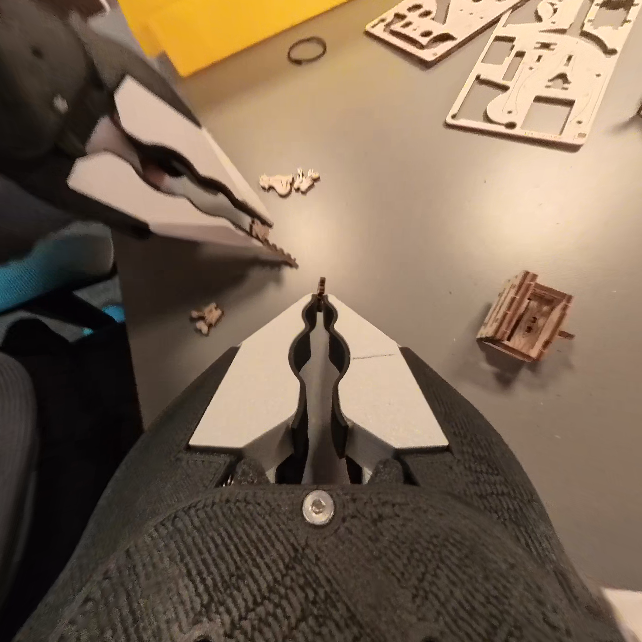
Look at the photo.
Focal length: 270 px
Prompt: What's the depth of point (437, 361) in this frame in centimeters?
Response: about 15 cm

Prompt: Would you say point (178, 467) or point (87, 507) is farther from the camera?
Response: point (87, 507)

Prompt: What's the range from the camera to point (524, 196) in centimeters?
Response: about 17 cm

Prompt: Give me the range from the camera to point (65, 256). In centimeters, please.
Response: about 35 cm

